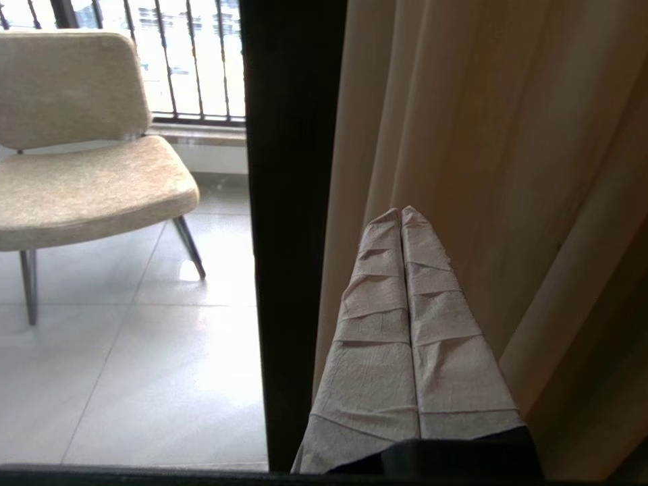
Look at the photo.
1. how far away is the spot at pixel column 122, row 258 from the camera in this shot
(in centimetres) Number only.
178.8
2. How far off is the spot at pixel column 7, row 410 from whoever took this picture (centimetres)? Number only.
131.5
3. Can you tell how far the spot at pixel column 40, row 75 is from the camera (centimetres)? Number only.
158.0
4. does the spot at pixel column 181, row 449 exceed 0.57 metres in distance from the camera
Yes.
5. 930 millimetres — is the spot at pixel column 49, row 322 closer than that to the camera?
No.
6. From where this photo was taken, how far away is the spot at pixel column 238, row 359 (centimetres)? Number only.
145.2
